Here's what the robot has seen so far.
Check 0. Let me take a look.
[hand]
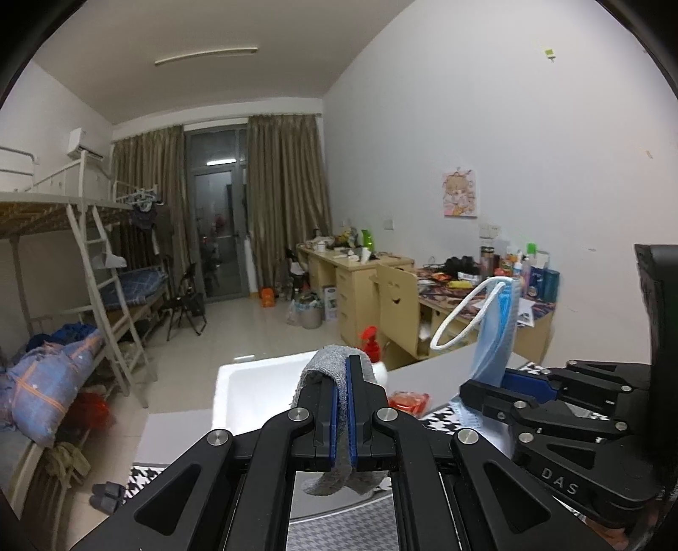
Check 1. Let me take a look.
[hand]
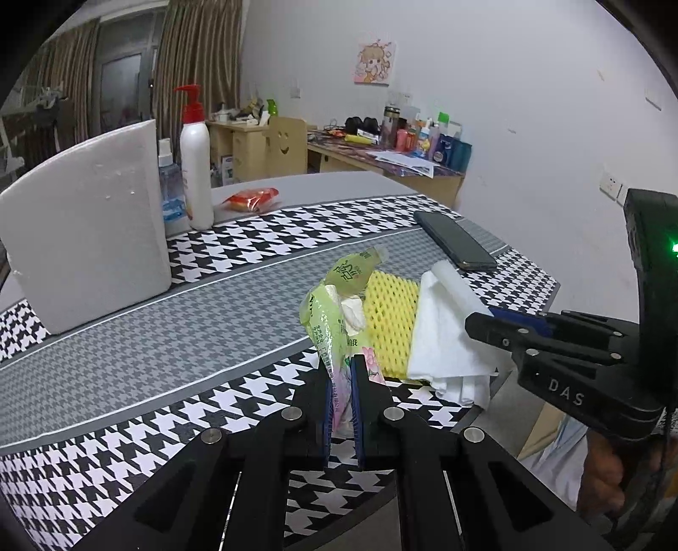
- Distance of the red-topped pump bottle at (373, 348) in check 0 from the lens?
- approximately 1.2 feet
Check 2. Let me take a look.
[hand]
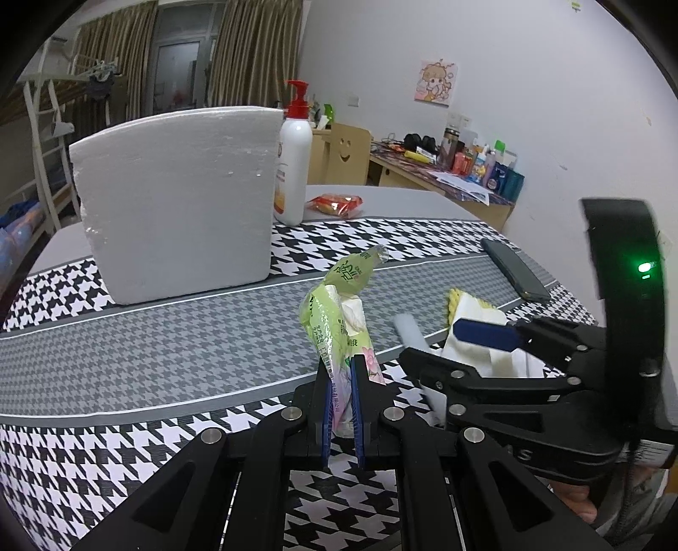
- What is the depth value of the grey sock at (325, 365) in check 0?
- approximately 0.4 feet
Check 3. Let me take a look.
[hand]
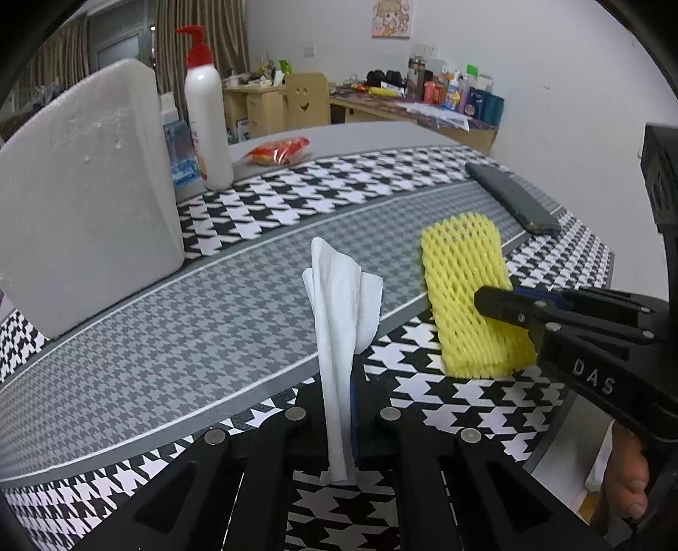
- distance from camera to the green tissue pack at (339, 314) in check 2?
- approximately 0.4 feet
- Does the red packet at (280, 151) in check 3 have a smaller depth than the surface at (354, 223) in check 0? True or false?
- true
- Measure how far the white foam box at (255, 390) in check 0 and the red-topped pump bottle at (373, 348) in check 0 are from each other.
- approximately 0.6 feet
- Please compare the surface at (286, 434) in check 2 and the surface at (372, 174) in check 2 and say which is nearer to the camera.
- the surface at (286, 434) in check 2
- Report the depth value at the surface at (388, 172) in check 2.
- approximately 3.2 feet
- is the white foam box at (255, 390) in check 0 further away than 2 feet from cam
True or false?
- false
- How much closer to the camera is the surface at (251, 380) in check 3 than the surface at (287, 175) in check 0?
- 10.9 feet
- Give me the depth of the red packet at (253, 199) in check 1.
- approximately 1.2 feet
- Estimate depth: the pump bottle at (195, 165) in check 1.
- approximately 0.8 feet
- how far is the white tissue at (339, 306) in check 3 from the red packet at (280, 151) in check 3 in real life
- approximately 0.8 feet
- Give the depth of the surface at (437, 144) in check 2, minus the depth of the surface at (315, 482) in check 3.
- 3.9 feet
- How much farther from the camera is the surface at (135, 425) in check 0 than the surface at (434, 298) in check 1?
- 3.1 feet
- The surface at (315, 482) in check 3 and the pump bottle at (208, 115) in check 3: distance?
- approximately 1.0 feet
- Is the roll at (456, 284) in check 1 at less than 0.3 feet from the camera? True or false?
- false
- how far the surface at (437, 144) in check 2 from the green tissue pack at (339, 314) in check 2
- approximately 5.2 feet
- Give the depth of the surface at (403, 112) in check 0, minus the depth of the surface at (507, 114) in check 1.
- 3.4 feet
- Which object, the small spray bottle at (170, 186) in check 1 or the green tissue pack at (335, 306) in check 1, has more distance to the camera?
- the small spray bottle
